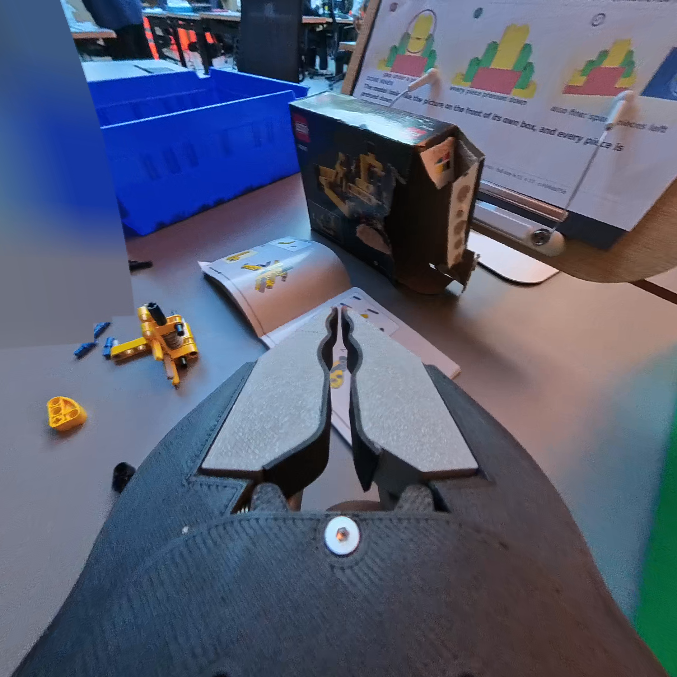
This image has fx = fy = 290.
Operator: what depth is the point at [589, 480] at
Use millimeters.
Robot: About 167 millimeters.
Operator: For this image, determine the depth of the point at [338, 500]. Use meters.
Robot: About 0.158 meters.
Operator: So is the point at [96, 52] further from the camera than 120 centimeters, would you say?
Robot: Yep.
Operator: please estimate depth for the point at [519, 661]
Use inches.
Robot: About 1.5 inches.
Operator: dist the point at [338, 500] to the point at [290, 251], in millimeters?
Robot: About 211 millimeters.
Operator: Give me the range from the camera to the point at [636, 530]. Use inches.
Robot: About 6.0 inches.
